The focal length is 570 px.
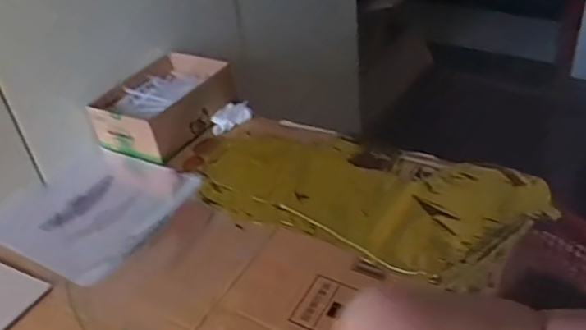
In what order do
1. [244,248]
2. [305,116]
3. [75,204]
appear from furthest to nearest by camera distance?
[305,116], [75,204], [244,248]

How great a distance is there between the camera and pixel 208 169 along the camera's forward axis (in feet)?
2.571

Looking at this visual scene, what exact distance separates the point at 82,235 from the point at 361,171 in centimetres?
36.1

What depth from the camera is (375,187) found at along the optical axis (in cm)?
73.8

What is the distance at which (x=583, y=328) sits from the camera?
16.94 inches

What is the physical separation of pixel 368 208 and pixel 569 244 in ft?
2.046

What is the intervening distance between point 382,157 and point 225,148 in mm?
218

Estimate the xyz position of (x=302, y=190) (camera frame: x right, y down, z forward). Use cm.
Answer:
(1.2, 3.2, 73.2)

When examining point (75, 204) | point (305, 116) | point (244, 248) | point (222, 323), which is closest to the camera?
point (222, 323)

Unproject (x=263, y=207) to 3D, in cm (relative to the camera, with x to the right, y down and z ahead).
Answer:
(-3.6, 5.3, 71.7)

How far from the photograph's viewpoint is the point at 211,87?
849 millimetres

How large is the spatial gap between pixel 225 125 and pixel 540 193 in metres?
0.452

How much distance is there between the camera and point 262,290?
0.605m

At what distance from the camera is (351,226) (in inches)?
26.54

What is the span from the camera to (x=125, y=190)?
30.24 inches

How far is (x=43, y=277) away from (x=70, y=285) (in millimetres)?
36

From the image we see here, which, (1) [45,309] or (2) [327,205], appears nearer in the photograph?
(1) [45,309]

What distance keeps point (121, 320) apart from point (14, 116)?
12.51 inches

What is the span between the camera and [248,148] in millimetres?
809

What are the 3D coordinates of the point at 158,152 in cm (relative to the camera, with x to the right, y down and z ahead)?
(-18.6, -1.8, 79.8)

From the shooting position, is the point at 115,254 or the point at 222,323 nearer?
the point at 222,323

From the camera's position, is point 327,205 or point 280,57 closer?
point 327,205

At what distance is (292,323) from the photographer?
1.881 ft
